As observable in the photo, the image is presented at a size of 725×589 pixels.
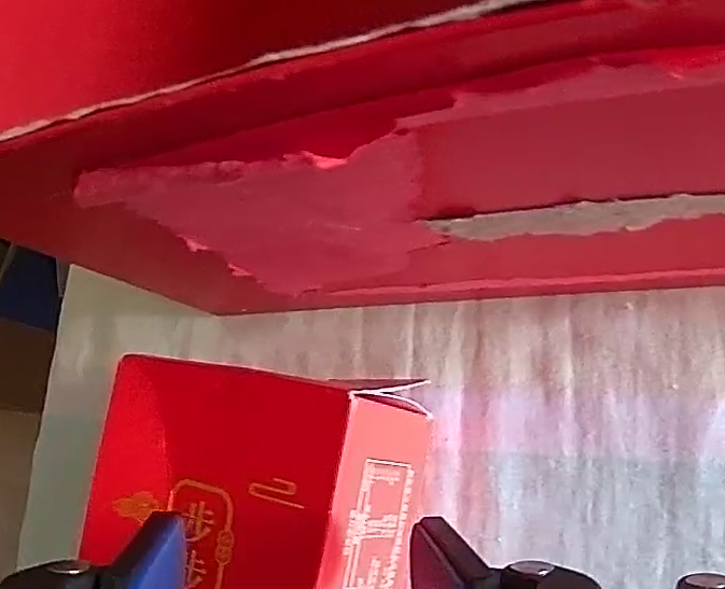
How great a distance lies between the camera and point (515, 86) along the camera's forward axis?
82 mm

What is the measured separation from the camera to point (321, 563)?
14.8 cm

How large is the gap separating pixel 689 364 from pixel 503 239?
2.07 inches

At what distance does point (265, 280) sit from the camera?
17.8cm

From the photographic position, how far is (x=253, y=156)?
0.10m

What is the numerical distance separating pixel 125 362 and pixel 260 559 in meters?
0.06

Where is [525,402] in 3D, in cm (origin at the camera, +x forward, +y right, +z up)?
(17.3, 3.6, -2.3)

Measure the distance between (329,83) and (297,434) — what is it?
0.286 feet

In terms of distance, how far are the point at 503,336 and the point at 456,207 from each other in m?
0.06

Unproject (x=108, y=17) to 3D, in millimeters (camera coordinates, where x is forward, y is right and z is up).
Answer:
(189, -64, 72)

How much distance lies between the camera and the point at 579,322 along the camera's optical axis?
170 mm

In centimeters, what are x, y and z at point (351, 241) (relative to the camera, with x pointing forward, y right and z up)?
(14.3, -0.2, 0.9)

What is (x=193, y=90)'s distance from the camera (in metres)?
0.09

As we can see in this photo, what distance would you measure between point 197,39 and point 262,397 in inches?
4.38

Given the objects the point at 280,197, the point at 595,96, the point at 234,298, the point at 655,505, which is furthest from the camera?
the point at 234,298

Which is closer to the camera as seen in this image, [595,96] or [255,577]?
[595,96]

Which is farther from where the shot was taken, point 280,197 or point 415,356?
point 415,356

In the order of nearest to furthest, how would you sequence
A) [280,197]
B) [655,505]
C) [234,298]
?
1. [280,197]
2. [655,505]
3. [234,298]

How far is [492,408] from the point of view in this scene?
176 mm

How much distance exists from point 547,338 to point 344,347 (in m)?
0.05

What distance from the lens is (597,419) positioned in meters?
0.16

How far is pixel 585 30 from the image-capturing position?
0.242 feet
